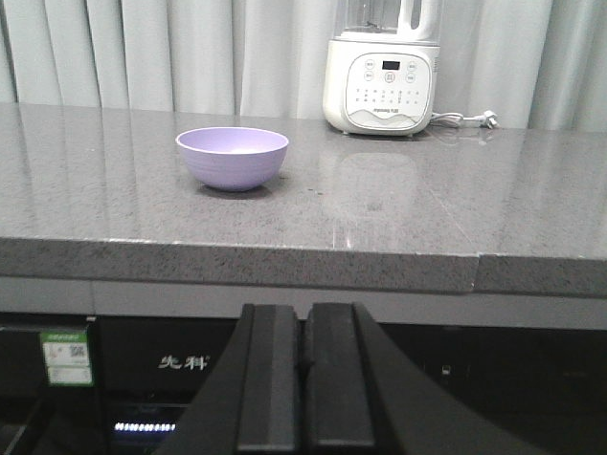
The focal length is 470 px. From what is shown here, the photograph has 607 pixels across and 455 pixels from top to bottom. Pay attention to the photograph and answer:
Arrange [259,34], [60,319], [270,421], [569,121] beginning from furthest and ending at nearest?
[569,121] → [259,34] → [60,319] → [270,421]

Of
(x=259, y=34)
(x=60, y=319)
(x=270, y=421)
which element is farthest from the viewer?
(x=259, y=34)

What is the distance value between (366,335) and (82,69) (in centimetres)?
106.9

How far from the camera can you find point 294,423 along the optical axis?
79 mm

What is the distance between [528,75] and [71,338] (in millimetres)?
980

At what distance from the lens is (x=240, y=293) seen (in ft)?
1.542

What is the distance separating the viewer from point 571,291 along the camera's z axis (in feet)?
1.538

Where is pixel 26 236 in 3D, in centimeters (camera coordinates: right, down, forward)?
(-25.2, 0.8, 43.6)

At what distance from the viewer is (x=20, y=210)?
1.609ft

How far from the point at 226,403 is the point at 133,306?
42.4cm

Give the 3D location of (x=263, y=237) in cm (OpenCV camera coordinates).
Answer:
(-3.9, 1.0, 45.8)

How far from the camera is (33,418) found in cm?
51.7

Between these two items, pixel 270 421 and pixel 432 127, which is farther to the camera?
pixel 432 127

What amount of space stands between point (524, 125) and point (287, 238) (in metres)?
0.806

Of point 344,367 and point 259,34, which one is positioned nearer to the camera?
point 344,367

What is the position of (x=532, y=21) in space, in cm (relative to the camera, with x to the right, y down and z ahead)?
(46.5, -42.0, 96.5)

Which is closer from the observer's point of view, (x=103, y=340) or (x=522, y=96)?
(x=103, y=340)

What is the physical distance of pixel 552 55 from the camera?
3.320ft

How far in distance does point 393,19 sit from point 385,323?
24.23 inches

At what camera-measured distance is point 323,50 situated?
0.970 metres

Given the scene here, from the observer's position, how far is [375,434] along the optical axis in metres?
0.077

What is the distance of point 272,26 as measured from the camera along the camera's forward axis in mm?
966

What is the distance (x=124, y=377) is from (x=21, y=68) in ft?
2.631
